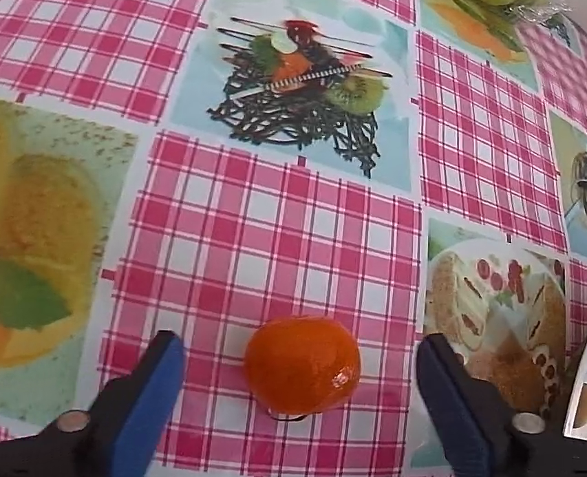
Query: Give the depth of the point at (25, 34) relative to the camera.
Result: roughly 0.145m
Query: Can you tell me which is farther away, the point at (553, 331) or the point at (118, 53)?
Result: the point at (553, 331)
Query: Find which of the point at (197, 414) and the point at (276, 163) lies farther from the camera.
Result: the point at (276, 163)
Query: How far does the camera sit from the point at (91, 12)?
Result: roughly 0.160m
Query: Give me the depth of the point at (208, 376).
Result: roughly 0.138m
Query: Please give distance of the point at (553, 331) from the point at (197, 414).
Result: roughly 0.195m
